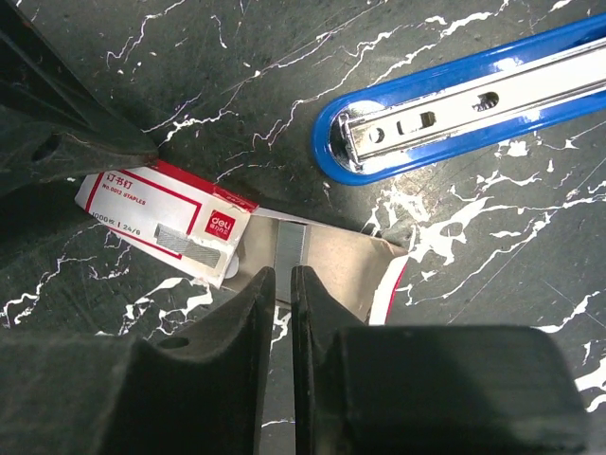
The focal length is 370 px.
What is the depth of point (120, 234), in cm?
15.9
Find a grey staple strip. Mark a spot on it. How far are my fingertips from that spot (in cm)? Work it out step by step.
Where the fingertips would meet: at (283, 273), depth: about 14.9 cm
Grey staple strip: at (169, 237), depth: about 15.7 cm
Forward = object depth - fingertip depth = 15.7 - 14.9 = 0.8 cm
Right of the fingertips: about -4.9 cm
Down from the fingertips: about -1.4 cm
Distance = sqrt(forward^2 + right^2 + down^2) = sqrt(0.8^2 + (-4.9)^2 + (-1.4)^2) = 5.2 cm
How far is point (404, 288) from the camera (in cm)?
17.0
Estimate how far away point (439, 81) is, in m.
0.141
